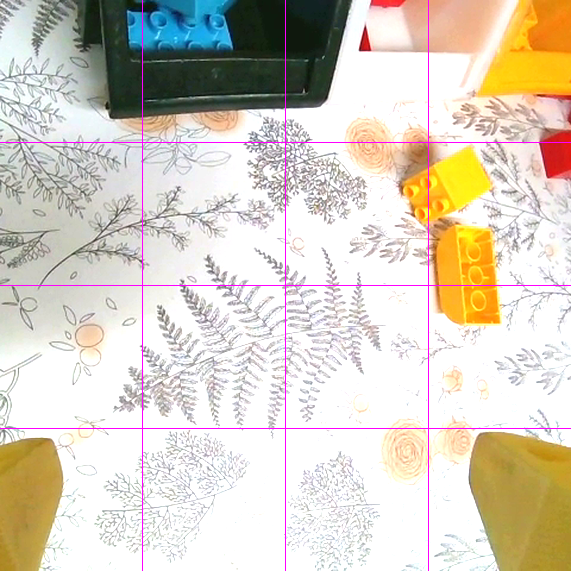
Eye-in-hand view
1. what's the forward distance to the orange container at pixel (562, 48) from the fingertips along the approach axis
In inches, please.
13.1
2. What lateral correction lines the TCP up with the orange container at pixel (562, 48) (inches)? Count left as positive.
-9.3
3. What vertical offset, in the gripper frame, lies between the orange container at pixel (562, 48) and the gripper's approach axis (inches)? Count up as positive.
+3.3
